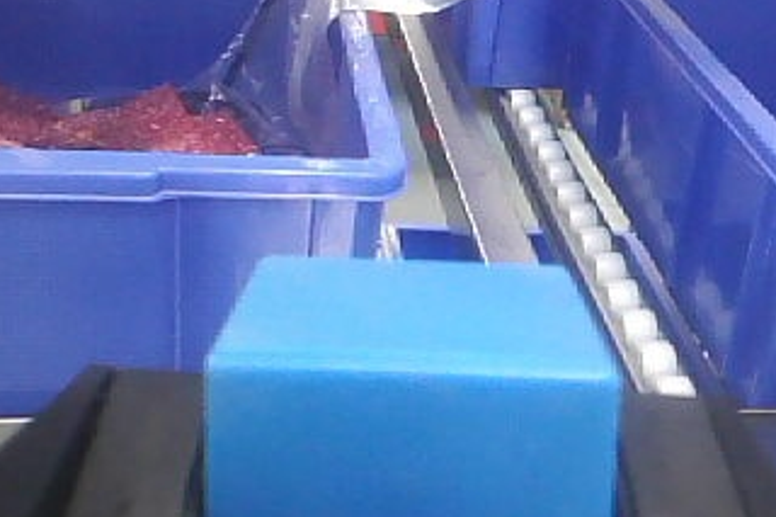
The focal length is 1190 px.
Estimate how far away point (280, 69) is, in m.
0.905
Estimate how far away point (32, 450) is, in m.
0.100
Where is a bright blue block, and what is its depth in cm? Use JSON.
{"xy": [413, 503], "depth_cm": 9.8}
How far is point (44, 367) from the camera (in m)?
0.610
